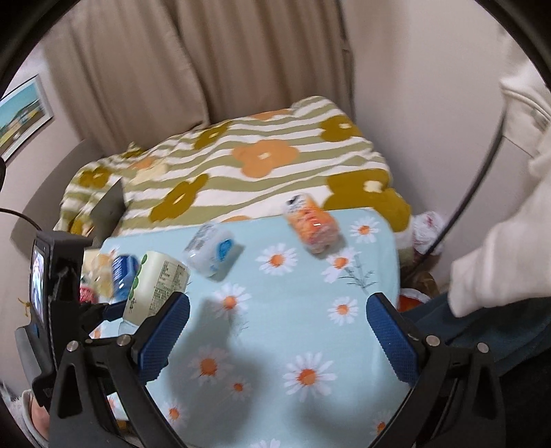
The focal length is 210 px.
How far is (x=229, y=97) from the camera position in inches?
47.94

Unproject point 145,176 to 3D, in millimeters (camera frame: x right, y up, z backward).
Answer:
(-728, 326, -985)

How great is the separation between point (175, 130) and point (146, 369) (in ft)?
5.390

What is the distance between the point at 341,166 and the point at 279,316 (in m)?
0.529

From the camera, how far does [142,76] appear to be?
92.2 centimetres

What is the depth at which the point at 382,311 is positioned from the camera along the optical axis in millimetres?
91

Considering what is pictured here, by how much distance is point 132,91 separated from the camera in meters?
1.009

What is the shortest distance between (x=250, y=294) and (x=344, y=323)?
141 mm

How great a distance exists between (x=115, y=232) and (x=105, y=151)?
1.129 meters

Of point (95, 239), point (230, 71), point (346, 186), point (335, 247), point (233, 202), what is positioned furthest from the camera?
point (230, 71)

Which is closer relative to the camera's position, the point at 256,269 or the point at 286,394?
the point at 286,394

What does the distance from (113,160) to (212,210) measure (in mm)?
1270

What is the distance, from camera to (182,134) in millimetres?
1288

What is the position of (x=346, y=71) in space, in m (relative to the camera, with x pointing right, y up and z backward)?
(0.442, 1.014, -0.974)

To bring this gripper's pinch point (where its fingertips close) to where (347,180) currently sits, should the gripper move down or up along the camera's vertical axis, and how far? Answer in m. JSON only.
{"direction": "up", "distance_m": 0.179}

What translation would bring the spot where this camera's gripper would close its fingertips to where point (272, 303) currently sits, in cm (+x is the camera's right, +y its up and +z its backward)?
(-0.6, -6.1, -16.1)

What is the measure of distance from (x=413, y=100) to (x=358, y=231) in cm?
64.8

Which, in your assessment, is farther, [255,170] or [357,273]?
[255,170]

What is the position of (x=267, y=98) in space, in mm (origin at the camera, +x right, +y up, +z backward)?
(-59, 944, -1248)

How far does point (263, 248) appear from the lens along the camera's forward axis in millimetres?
353

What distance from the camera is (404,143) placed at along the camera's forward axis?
71.2cm

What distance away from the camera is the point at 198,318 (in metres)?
0.292

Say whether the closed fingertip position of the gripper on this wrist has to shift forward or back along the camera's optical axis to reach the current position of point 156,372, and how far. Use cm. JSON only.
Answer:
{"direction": "back", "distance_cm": 6.3}

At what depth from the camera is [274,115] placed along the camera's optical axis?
1163mm

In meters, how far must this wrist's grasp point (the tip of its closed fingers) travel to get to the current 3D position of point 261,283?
0.189

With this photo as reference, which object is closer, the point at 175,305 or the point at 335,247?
the point at 175,305

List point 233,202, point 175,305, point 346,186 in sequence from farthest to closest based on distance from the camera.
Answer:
point 233,202 > point 346,186 > point 175,305
